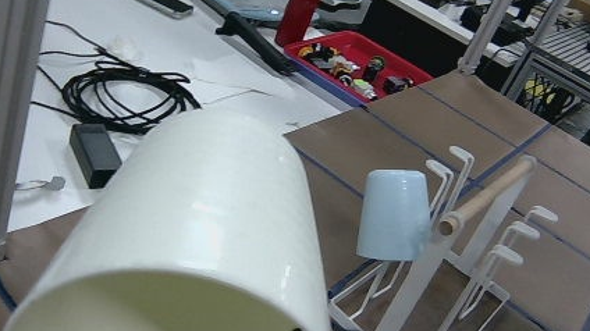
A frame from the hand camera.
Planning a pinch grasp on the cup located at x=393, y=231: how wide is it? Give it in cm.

5.9 centimetres

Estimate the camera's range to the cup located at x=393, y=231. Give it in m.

0.565 metres

